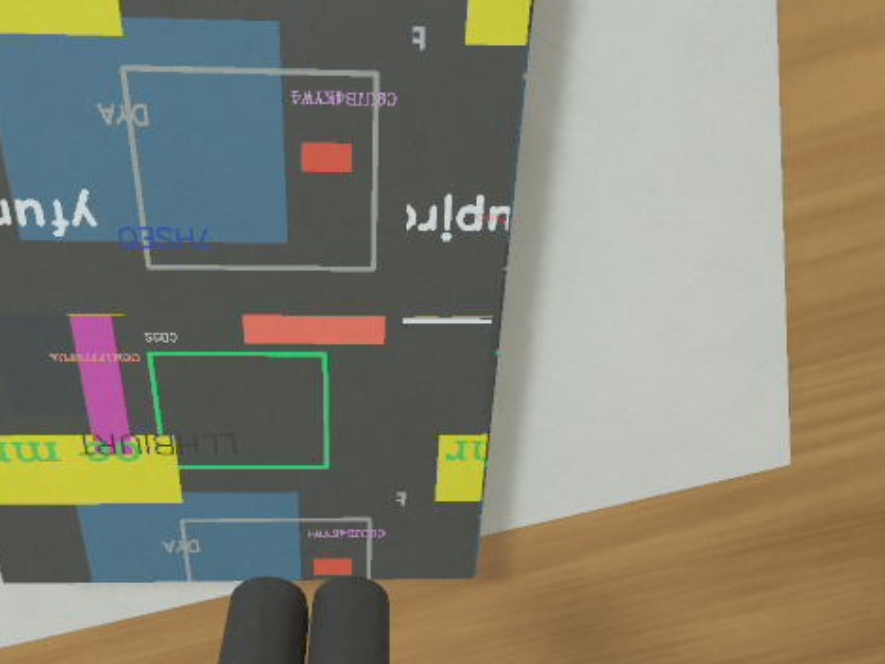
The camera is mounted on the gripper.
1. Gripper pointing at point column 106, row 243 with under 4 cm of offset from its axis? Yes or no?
No.
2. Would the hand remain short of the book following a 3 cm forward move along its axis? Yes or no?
Yes.
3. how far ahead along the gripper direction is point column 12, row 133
Roughly 8.4 cm.
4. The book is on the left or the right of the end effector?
Left.
